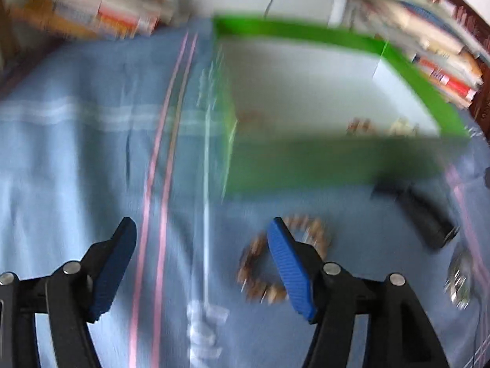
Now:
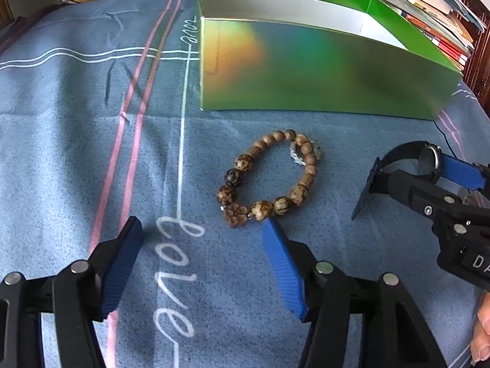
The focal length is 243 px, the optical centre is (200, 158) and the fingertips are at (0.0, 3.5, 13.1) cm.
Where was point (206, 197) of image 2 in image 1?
[230, 283]
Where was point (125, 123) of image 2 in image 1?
[150, 206]
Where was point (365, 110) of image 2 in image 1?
[374, 180]
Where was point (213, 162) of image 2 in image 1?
[235, 252]
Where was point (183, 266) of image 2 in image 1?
[210, 340]
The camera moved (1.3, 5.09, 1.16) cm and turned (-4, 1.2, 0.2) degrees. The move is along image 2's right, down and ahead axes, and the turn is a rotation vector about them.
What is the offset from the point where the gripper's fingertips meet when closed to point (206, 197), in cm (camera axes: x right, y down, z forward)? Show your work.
Same point in image 1: (230, 283)
Lens distortion: too large to triangulate
Depth ≈ 13.5 cm
Right of the camera = (x - centre x) · depth / focal length = (206 - 200) · 13.5 / 243 = 0.3 cm
Down from the camera = (y - centre y) · depth / focal length = (197 - 158) · 13.5 / 243 = 2.2 cm
From the fingertips = (right, down, depth) - fingertips = (0.3, 2.2, 13.5) - (0.0, 3.5, 13.1) = (0.3, -1.3, 0.4) cm
Is that point where the fingertips would close? maybe
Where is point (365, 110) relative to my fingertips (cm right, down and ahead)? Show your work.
Same point in image 1: (374, 180)
Lens distortion: too large to triangulate
Depth ≈ 17.2 cm
Right of the camera ≈ 14.3 cm
Down from the camera ≈ -4.1 cm
From the fingertips = (right, down, depth) - fingertips = (14.3, -4.1, 17.2) - (0.0, 3.5, 13.1) = (14.3, -7.6, 4.1) cm
Is that point where the fingertips would close? no
